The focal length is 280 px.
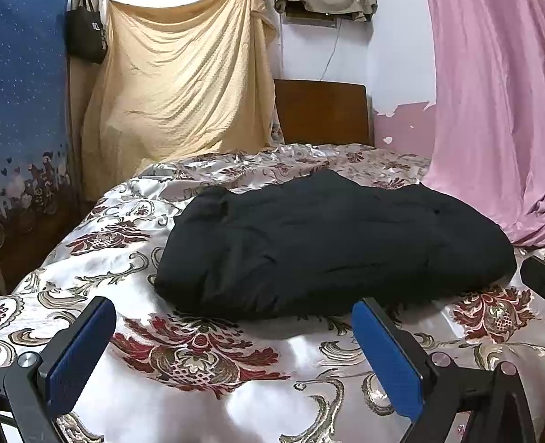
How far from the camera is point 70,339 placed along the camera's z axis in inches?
2.68

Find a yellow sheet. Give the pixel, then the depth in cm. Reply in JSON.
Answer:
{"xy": [183, 73], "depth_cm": 150.9}

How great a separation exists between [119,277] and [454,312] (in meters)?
0.430

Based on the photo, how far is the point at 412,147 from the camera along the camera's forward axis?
1586 millimetres

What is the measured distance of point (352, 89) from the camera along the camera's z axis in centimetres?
196.0

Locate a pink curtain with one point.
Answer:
(515,59)

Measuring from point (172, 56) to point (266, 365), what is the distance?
1855 millimetres

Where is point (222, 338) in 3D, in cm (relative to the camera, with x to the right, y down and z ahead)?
(-4.8, 11.8, 26.6)

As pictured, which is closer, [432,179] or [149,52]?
[432,179]

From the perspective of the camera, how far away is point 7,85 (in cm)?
57.3

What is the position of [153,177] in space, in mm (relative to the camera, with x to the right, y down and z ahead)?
(-382, -144, 851)

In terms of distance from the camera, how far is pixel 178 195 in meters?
0.754

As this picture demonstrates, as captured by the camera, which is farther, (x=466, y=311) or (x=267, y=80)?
(x=267, y=80)

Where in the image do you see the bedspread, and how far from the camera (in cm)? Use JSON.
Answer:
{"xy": [220, 414], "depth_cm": 13.7}

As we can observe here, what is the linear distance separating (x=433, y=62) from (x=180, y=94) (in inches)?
58.20

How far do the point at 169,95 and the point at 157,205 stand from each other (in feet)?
3.706

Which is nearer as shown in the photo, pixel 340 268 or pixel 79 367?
pixel 79 367

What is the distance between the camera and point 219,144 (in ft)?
4.754

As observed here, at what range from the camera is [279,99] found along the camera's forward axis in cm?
189.4

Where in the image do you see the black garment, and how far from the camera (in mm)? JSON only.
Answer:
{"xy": [331, 243], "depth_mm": 310}

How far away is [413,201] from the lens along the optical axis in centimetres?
43.2
